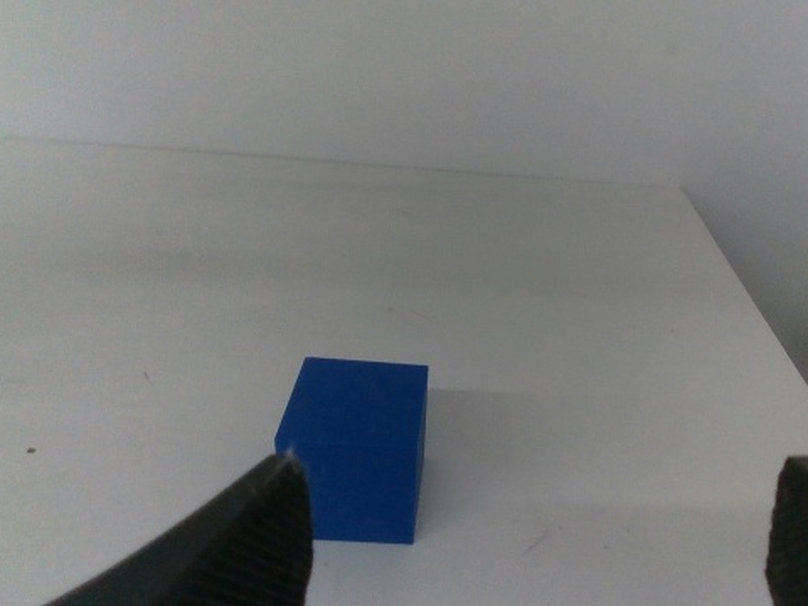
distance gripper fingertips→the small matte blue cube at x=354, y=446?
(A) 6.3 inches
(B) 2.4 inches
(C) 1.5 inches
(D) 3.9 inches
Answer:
(A)
